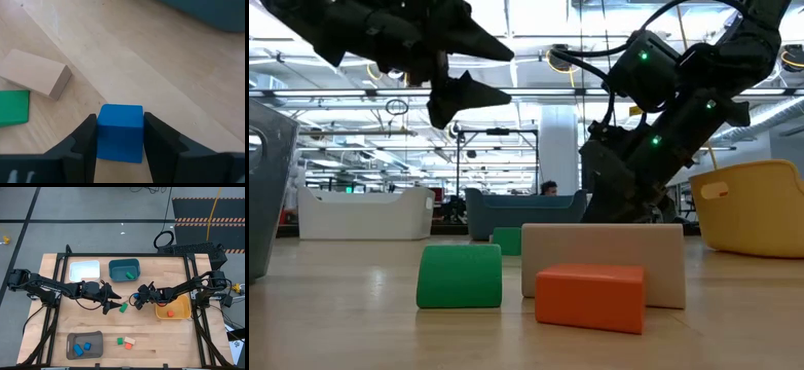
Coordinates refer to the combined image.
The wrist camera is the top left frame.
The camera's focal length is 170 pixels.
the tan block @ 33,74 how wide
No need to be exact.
Just about 1 inch.

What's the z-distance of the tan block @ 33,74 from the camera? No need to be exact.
It's roughly 5 inches from the lens.

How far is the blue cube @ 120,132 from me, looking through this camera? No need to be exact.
I'd say 4 inches.

